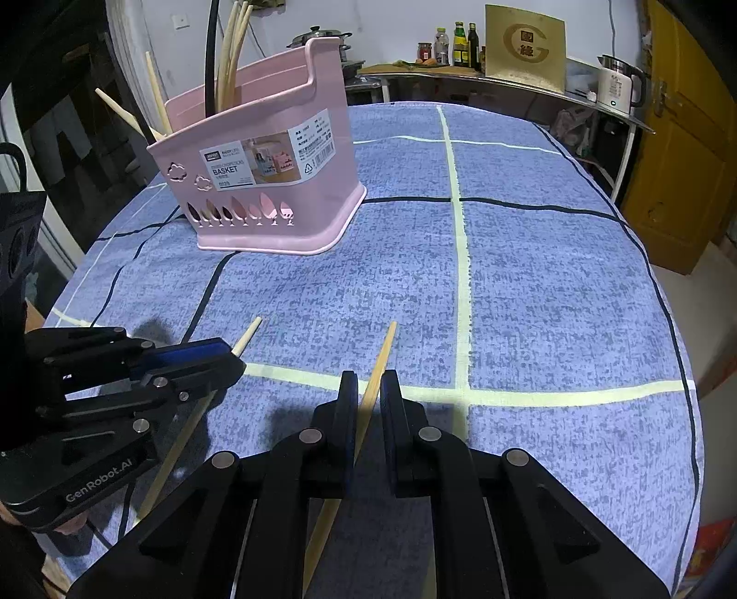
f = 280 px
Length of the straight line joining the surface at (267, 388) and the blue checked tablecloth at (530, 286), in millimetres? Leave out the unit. 155
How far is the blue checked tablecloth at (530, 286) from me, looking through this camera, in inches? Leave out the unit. 5.7
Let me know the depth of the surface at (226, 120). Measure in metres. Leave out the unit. 0.119
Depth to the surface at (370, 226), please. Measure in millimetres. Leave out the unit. 197
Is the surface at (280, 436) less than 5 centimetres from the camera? nope
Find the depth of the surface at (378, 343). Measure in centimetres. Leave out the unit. 14.0
